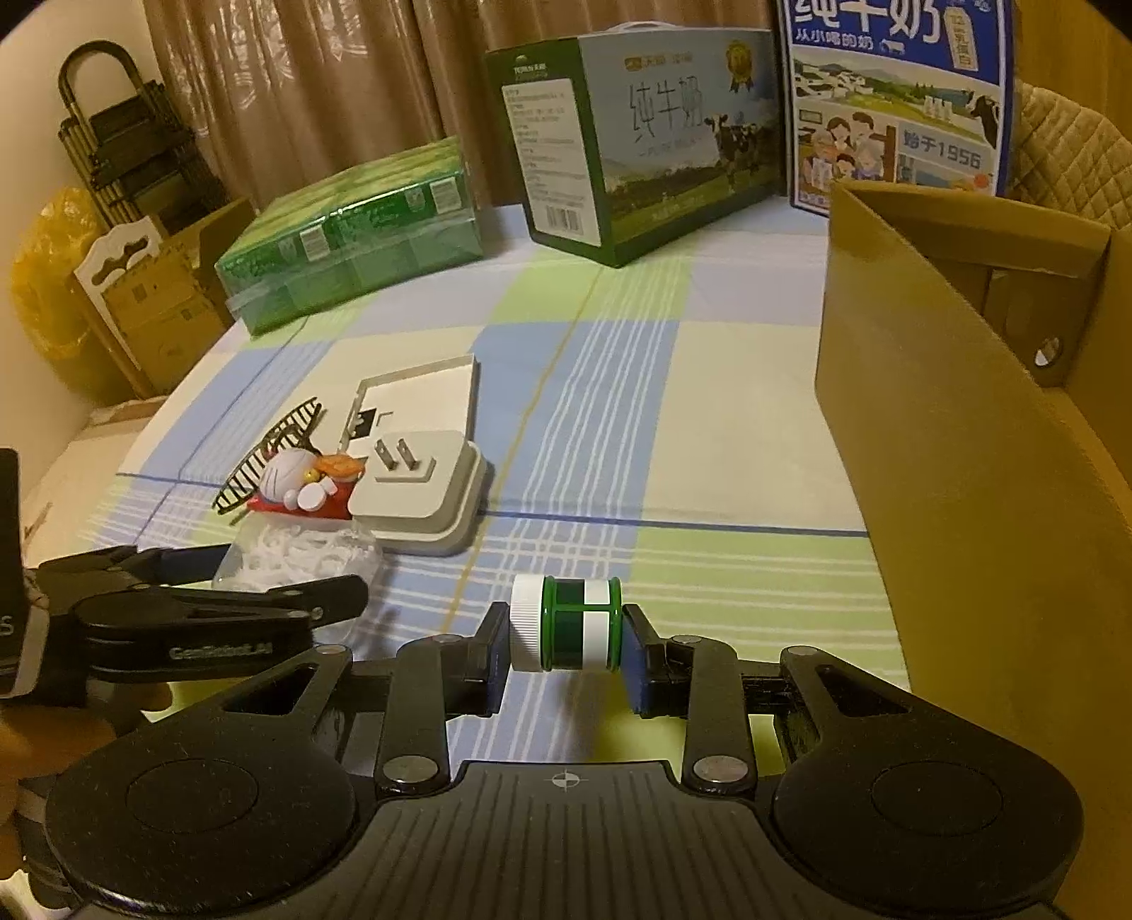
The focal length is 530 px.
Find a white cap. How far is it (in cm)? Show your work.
Location: (528, 586)
Opposite edges: (525, 671), (527, 574)
Span in the image = sqrt((527 - 525)**2 + (671 - 574)**2) = 97 px
Physical span ~ 2.6 cm
Depth = focal length * physical span / span in the image = 530 * 2.6 / 97 = 14.2 cm
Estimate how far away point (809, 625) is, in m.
0.196
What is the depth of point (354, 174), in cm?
52.0
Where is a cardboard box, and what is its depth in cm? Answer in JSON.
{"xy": [984, 449], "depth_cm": 11.0}
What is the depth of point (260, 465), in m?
0.317
